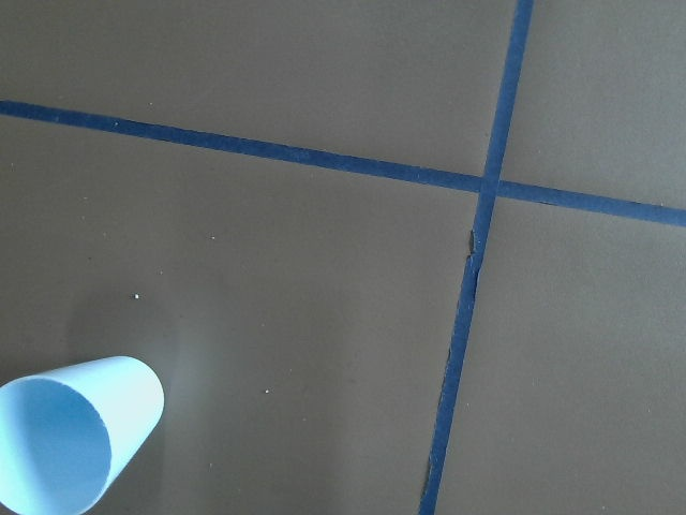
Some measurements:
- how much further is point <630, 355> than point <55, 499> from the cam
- 0.046 meters
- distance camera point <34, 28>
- 0.324 meters
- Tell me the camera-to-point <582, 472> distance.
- 0.314 meters
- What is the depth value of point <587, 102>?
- 0.302 meters
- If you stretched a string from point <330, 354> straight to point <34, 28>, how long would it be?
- 0.289 meters
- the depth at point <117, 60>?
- 0.321 meters
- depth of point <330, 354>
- 0.322 meters
